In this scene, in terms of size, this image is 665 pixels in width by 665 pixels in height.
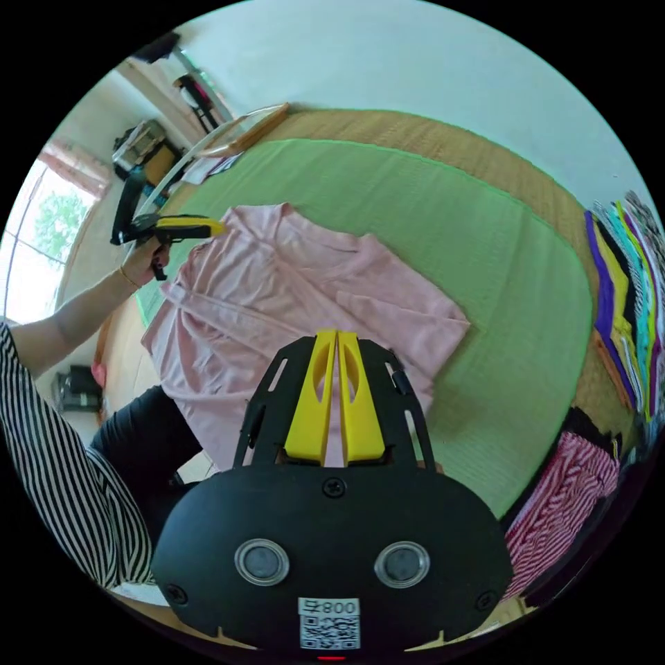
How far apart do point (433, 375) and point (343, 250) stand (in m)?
0.32

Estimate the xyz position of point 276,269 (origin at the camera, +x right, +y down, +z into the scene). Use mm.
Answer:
(-144, -169, 440)

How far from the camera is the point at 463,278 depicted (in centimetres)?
33.2

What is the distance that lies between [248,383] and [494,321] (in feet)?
1.70

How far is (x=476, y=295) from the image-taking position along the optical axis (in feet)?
1.04

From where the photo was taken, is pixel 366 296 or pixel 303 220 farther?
pixel 303 220

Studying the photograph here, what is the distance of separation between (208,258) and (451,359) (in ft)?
2.31

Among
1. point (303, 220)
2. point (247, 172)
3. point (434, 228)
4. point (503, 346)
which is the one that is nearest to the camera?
point (503, 346)

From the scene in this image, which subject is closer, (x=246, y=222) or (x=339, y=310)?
(x=339, y=310)

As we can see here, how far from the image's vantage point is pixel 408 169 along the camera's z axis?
40.8 centimetres

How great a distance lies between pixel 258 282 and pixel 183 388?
0.35 meters

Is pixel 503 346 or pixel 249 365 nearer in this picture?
pixel 503 346

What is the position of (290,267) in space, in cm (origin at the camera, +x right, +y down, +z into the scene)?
(-10.7, -16.7, 43.2)

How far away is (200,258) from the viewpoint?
0.52m

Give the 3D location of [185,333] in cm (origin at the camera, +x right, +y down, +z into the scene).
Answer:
(-44.0, -1.6, 46.8)

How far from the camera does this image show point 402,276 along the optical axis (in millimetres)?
362

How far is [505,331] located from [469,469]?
27.1 cm

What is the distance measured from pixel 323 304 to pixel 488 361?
34.1cm

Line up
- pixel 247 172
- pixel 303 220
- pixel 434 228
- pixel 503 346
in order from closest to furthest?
pixel 503 346 < pixel 434 228 < pixel 303 220 < pixel 247 172

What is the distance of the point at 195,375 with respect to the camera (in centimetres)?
42.8

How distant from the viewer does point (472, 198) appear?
1.142ft

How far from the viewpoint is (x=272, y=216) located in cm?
47.9

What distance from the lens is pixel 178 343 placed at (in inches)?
18.03
